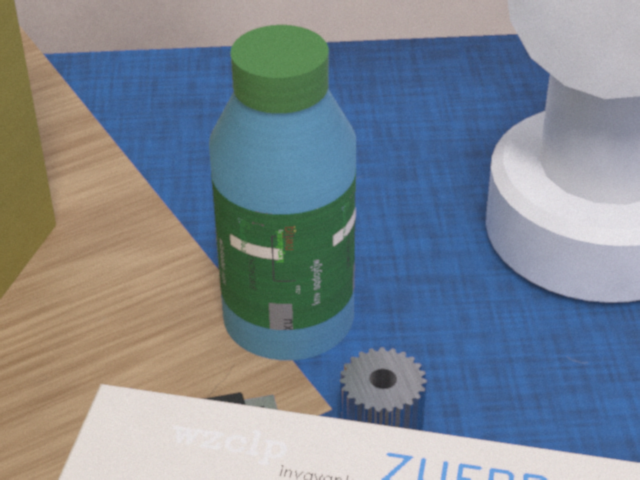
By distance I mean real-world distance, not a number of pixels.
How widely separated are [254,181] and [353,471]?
104 mm

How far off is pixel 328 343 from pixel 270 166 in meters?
0.08

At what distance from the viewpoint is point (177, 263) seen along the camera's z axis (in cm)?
48.9

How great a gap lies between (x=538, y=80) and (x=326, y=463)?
0.29 metres

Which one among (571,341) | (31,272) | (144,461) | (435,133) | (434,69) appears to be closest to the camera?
(144,461)

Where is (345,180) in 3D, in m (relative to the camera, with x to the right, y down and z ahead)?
(0.008, -0.019, 0.412)

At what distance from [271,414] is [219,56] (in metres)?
0.28

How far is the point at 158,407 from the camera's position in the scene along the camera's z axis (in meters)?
0.36

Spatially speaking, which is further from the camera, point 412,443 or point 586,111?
point 586,111

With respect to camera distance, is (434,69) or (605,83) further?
(434,69)

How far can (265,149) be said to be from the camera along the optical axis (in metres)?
0.40

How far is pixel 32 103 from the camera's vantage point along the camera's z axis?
0.47m

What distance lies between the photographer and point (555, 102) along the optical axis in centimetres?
45.0

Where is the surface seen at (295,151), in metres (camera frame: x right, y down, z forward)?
(-0.008, -0.027, 0.397)

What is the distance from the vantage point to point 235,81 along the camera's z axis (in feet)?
1.29

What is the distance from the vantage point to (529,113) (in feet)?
1.84

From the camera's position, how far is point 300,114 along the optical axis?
1.294ft

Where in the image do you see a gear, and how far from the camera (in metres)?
[383, 390], 0.410 metres
